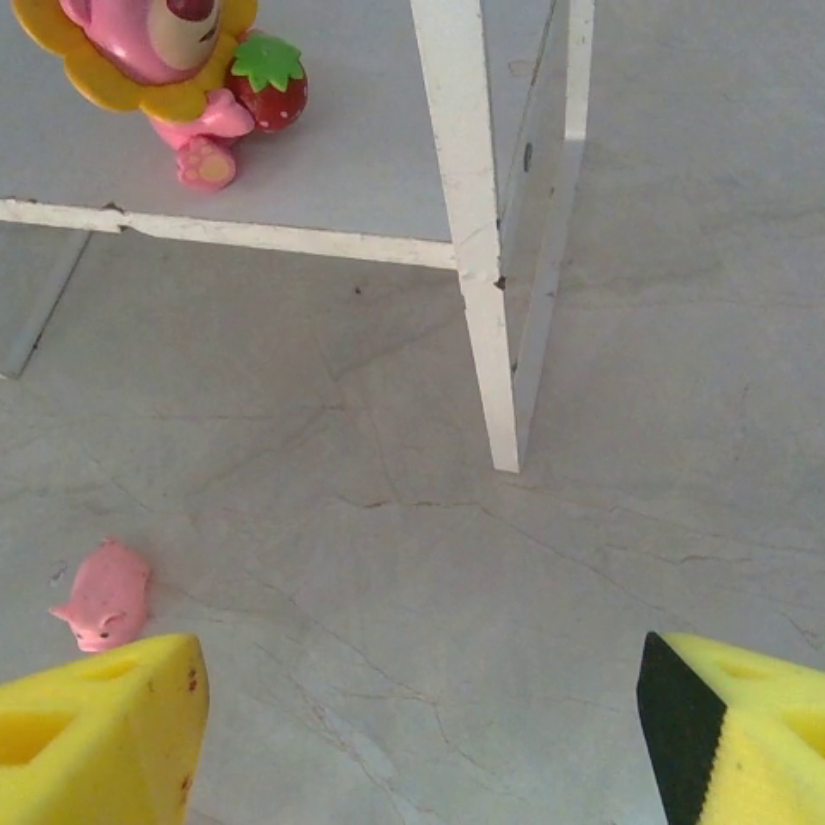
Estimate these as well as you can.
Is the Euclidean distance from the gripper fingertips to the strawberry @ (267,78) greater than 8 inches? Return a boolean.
False

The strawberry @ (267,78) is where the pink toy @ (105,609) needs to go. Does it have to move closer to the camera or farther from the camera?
Closer

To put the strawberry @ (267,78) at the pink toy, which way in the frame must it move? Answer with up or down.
Down

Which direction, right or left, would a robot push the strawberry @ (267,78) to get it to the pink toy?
Left

